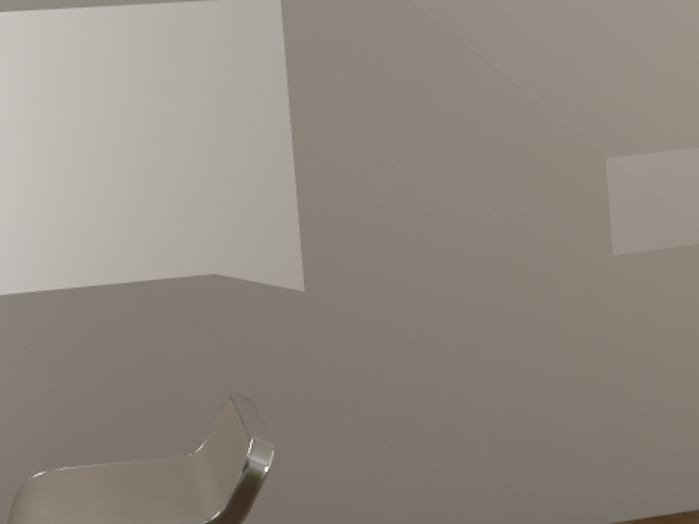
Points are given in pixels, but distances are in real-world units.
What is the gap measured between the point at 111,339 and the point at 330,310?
24.7 inches

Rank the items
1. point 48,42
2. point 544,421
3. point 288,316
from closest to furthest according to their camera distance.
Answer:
point 48,42, point 288,316, point 544,421

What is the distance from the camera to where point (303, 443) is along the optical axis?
12.7 feet

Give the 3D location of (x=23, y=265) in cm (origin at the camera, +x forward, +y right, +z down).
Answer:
(359, -88, 1)

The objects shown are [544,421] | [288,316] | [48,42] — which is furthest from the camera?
[544,421]

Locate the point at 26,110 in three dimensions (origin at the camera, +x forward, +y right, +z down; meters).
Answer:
(3.55, -0.87, -0.41)

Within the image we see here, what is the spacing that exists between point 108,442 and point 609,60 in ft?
6.06

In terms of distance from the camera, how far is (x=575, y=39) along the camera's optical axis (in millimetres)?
3957

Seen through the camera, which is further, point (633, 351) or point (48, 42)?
point (633, 351)

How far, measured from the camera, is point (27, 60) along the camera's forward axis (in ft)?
11.6

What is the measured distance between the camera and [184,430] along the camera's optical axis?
377 centimetres

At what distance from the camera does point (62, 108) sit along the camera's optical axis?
11.7 feet

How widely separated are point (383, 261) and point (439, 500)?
734mm

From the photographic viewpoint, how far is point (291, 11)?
371cm

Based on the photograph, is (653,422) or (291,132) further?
(653,422)

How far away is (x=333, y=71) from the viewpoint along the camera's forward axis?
3.77 meters

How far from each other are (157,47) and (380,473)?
1394 mm

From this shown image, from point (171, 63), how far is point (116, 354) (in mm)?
818

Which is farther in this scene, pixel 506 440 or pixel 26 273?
pixel 506 440

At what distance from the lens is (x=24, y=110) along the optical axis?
3.55 metres

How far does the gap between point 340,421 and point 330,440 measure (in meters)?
0.06

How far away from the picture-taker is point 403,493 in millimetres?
3967

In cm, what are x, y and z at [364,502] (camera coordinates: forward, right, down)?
(394, 4, 69)
